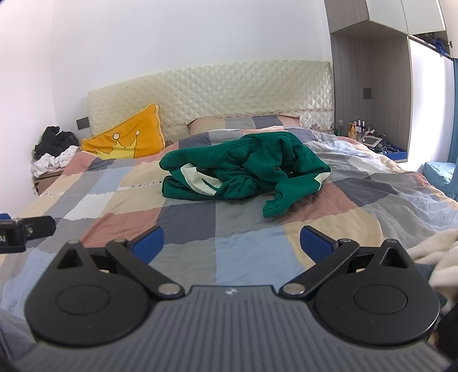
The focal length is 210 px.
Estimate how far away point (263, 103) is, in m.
1.316
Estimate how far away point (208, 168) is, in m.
0.646
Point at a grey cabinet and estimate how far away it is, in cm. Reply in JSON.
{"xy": [369, 71], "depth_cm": 127.2}
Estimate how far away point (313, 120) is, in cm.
136.6
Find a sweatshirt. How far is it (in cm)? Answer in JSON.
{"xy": [243, 168], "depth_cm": 62.9}
